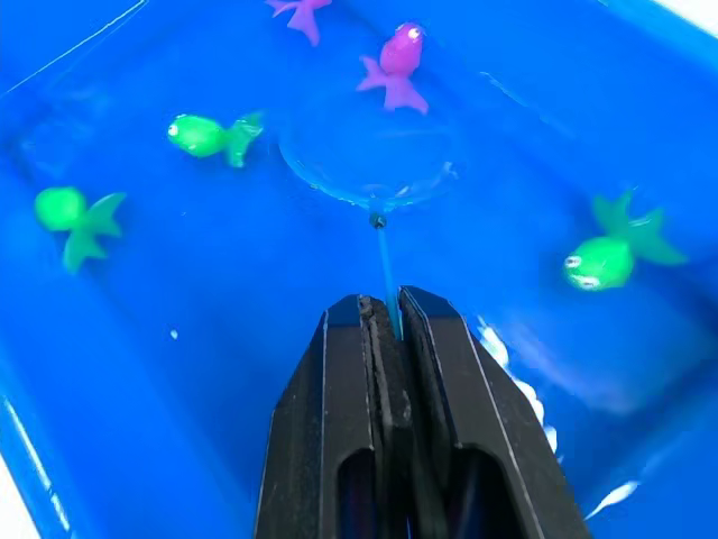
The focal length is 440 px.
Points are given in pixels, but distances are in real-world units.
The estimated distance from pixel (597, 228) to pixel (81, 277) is 18.9 cm.
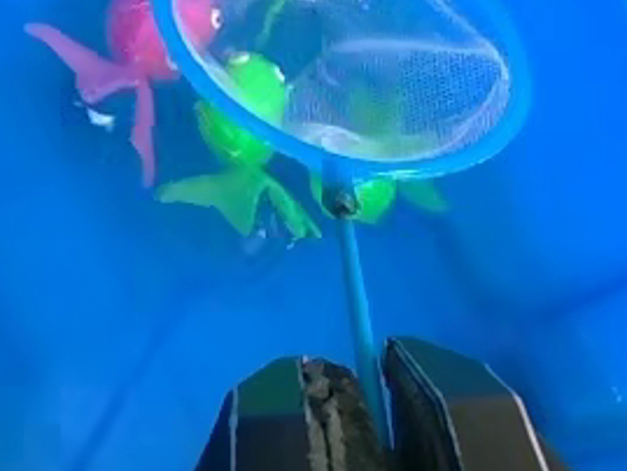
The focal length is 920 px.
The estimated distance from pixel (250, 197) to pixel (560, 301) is 8.1 cm.
